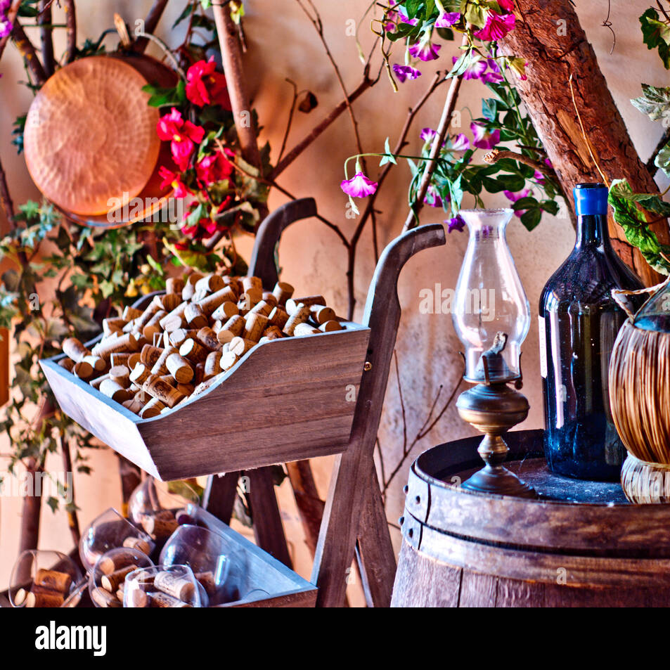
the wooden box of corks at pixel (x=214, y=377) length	0.45 m
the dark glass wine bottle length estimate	0.38 m
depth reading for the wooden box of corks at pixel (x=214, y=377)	1.83 m
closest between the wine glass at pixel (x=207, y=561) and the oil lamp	the oil lamp
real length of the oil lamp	0.36 m
